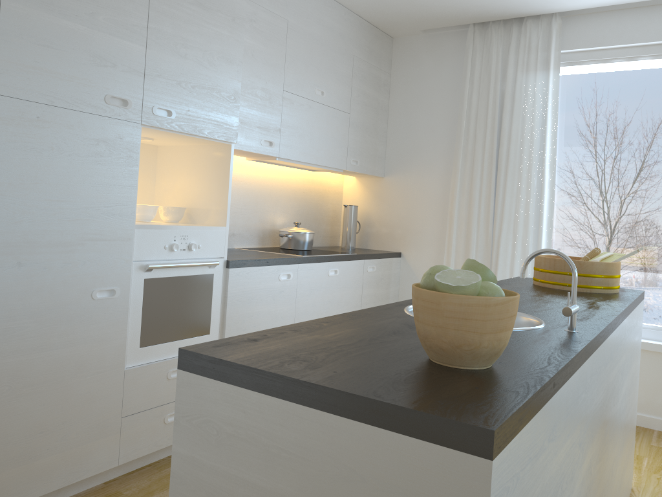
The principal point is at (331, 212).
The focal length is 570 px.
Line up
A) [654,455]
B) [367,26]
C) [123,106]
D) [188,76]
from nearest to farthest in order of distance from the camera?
[123,106] < [188,76] < [654,455] < [367,26]

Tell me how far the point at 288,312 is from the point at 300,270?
26cm

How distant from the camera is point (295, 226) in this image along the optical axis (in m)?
4.10

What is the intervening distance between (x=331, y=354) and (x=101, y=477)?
74.3 inches

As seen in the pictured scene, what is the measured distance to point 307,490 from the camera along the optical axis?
91 cm

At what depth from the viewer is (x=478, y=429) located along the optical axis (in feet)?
2.51

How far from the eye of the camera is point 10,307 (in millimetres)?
2004

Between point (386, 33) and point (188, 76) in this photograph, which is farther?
point (386, 33)

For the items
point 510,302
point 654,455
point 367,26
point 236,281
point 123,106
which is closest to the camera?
point 510,302

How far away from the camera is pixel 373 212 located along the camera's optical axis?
15.6ft

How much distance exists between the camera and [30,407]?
6.85ft

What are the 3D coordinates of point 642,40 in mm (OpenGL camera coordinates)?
(2032, 1119, -3728)

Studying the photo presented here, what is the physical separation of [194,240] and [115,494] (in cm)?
113

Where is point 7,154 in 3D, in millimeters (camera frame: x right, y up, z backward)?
(-1114, 199, -1969)

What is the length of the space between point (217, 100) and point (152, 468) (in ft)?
5.74

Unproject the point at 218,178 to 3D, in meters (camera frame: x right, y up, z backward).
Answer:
(-0.58, 0.18, -2.96)

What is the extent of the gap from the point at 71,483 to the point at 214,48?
1977 millimetres

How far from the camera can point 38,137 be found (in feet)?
6.75

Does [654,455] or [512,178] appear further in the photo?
[512,178]

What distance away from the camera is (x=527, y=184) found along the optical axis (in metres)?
4.00

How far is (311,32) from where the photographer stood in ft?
12.3

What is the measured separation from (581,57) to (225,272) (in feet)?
9.40
